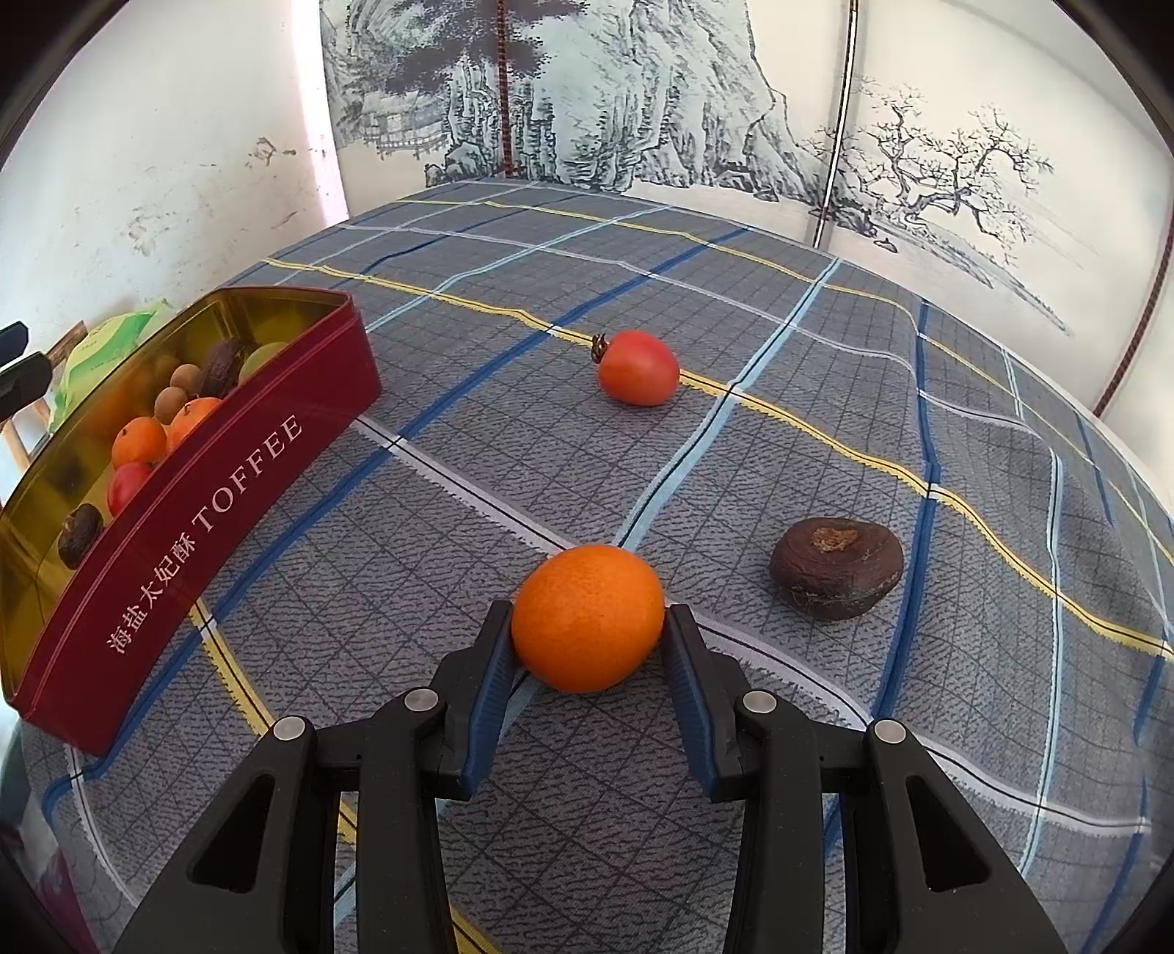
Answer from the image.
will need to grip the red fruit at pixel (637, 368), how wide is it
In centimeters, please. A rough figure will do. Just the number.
3
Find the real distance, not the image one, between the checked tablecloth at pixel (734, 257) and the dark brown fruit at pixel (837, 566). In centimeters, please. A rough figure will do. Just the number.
32
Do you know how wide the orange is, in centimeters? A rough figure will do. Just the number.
4
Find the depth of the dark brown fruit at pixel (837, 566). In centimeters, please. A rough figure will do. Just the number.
11
